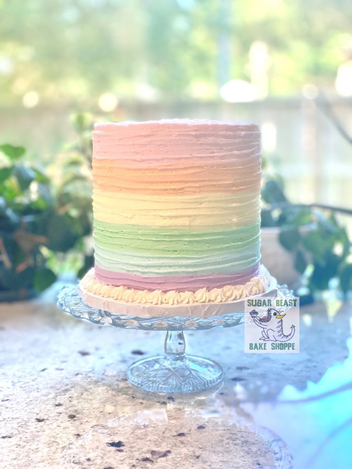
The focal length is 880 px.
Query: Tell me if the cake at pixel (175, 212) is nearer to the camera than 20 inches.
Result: no
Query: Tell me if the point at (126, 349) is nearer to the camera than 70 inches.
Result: yes
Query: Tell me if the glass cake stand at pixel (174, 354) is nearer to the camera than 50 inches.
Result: yes
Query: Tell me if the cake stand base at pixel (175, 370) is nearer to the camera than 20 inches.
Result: no
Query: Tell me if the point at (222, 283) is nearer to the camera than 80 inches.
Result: yes
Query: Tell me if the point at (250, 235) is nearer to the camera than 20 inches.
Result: no
